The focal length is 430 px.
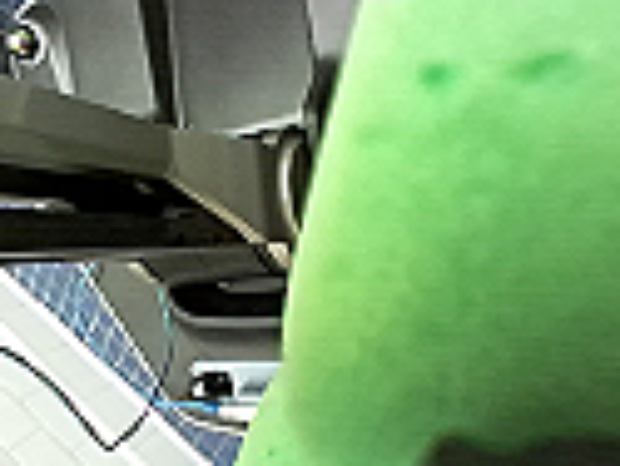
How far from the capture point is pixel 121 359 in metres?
1.098

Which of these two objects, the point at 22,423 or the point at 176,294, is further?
the point at 22,423

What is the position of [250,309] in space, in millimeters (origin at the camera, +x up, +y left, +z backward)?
(-78, 60, -436)

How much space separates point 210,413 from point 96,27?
0.456 metres

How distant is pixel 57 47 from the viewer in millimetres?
520

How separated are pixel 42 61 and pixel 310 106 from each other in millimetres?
378

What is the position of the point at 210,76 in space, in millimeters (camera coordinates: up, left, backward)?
(169, 107, -470)

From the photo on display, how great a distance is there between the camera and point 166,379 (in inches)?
20.35

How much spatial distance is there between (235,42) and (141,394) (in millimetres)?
962

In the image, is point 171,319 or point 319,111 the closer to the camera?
point 319,111

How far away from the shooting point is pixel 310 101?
1.212 feet

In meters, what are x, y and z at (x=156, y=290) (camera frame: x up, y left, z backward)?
(-0.066, 0.177, -0.500)

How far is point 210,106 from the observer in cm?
47.1

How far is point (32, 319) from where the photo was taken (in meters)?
1.085

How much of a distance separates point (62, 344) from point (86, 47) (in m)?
0.852

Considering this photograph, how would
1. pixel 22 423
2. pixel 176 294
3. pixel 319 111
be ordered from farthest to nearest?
pixel 22 423 → pixel 176 294 → pixel 319 111

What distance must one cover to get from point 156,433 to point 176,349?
0.740 metres

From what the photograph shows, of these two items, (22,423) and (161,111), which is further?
(22,423)

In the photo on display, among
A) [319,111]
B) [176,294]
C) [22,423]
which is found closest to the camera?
[319,111]

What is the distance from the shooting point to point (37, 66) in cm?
53.4

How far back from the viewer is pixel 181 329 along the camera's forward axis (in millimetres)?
493

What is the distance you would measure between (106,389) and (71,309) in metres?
0.221

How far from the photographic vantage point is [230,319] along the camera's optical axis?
43.1 centimetres
